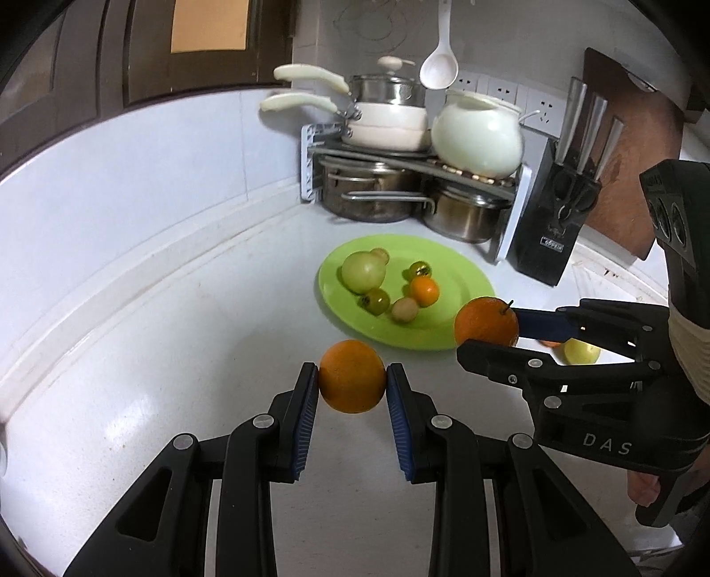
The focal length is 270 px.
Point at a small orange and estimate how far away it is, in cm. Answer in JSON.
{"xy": [351, 373], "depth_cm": 11.2}
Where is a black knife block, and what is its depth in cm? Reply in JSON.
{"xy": [548, 229], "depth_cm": 33.6}
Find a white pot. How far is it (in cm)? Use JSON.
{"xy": [477, 135], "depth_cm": 30.0}
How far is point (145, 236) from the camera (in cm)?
29.4
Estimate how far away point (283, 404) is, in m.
0.091
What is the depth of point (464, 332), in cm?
14.1
